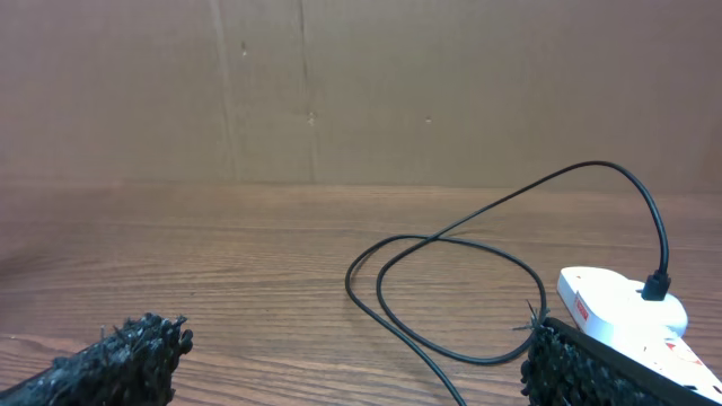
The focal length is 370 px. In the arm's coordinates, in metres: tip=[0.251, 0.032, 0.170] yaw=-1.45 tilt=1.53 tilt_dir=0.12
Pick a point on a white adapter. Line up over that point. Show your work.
White adapter: pixel (637, 325)
Going straight down, the gripper lands: below the image
Error right in the image ≈ 0.200 m
Error up in the image ≈ 0.130 m
Image right, in the arm's axes = (cos(yaw), sin(yaw)) = (cos(-1.45), sin(-1.45)) = (0.121, -0.993)
Image up, in the arm's axes = (-sin(yaw), cos(yaw)) = (0.993, 0.121)
Move = error right × image right + error up × image up = 0.200 × (0.121, -0.993) + 0.130 × (0.993, 0.121) = (0.153, -0.183) m
Goal = tip + move = (0.251, 0.032) + (0.153, -0.183) = (0.404, -0.151) m
Length of the move = √(0.153² + (-0.183)²) = 0.239 m
Lined up before the move (within 0.02 m)? 0.239 ≥ 0.02, so no
